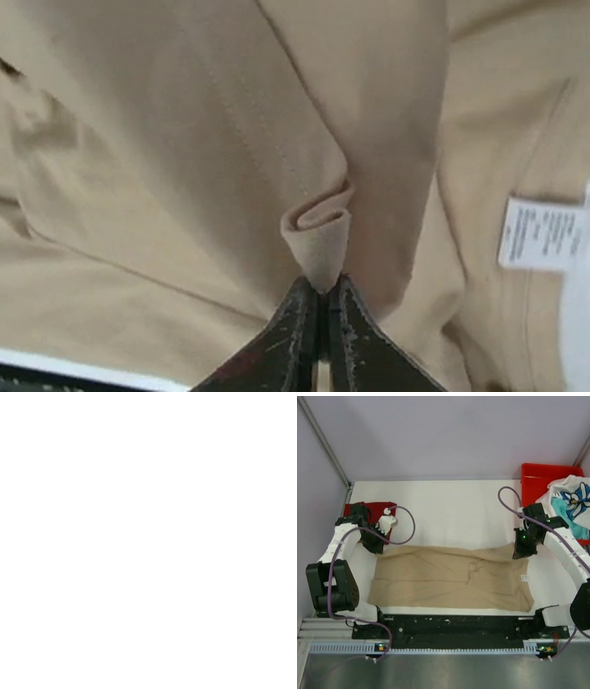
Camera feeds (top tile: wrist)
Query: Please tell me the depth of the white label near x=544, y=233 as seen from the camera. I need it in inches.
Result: 9.8 inches
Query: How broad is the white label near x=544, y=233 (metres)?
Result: 0.032 metres
